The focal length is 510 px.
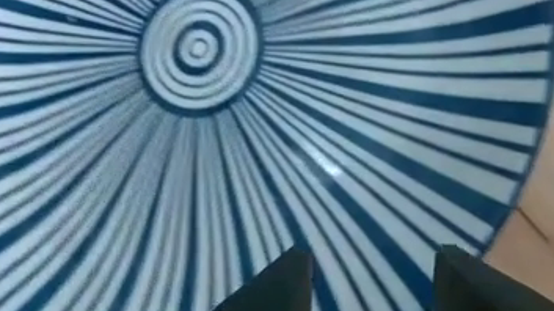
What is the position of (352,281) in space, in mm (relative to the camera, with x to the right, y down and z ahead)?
(21, 35, 139)

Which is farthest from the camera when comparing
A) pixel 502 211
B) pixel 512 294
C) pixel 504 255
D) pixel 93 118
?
pixel 93 118

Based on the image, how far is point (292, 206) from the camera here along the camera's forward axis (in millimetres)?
155

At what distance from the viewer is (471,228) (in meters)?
0.127

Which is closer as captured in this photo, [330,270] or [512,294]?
[512,294]

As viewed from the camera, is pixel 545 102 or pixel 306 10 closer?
pixel 545 102

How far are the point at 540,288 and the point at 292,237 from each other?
7.6 cm

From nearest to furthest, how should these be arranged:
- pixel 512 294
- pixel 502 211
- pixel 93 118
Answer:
pixel 512 294
pixel 502 211
pixel 93 118

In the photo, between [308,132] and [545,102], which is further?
[308,132]

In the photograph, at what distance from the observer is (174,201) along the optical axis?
0.555 ft

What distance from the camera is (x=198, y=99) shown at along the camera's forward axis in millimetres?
173

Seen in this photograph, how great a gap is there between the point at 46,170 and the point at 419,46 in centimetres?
12.7

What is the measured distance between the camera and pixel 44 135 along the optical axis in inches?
7.13

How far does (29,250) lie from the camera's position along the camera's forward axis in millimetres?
171

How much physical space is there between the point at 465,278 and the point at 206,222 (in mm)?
98

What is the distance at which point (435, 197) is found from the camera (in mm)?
135

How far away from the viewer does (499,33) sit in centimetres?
13.4

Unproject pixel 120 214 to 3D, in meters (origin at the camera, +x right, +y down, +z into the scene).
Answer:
(-0.050, 0.019, 0.172)

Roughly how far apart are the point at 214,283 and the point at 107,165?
5.4 centimetres

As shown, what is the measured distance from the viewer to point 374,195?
14.4 centimetres

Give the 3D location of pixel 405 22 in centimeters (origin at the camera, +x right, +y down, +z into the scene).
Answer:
(3.8, -3.9, 14.9)

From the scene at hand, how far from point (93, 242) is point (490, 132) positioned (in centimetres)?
12.6
